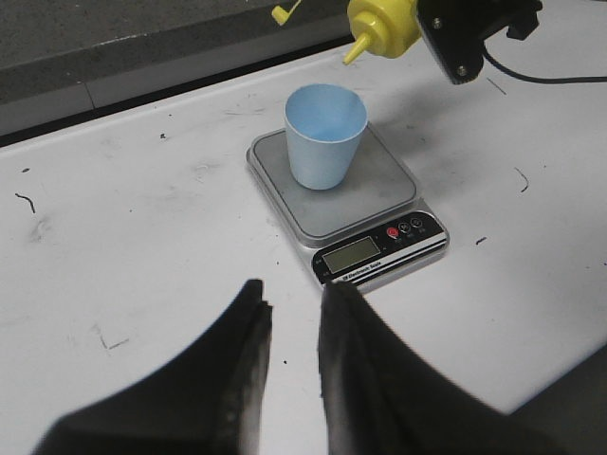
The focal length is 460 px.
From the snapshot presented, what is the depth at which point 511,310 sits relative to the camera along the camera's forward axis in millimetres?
439

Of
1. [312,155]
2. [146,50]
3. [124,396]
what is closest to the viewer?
[124,396]

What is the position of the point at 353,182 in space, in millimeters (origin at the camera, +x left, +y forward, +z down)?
(-50, 472, -24)

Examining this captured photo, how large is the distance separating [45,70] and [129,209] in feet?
0.54

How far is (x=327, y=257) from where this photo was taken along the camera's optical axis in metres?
0.43

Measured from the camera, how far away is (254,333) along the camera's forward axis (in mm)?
96

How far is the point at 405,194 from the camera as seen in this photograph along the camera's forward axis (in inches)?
18.47

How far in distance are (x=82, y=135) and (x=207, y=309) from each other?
0.879 feet

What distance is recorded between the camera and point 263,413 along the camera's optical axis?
1.217 ft

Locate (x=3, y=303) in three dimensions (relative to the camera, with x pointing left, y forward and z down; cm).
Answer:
(26.5, 41.3, 8.6)

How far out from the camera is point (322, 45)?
0.66 meters

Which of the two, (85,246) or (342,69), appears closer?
(85,246)

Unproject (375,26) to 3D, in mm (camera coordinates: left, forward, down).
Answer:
(-55, 366, -141)

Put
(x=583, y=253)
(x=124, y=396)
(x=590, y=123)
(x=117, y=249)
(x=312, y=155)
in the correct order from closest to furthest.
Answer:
(x=124, y=396)
(x=312, y=155)
(x=117, y=249)
(x=583, y=253)
(x=590, y=123)

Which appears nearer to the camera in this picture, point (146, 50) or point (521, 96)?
point (146, 50)

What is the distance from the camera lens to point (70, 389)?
374 millimetres

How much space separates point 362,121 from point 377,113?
0.19 meters

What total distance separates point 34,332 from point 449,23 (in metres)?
0.41

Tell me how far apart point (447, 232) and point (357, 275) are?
10.6 cm

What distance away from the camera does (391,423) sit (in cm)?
6.9

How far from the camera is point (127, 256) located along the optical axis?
1.471ft

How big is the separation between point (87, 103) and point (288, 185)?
26.9cm

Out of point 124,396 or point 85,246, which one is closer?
point 124,396
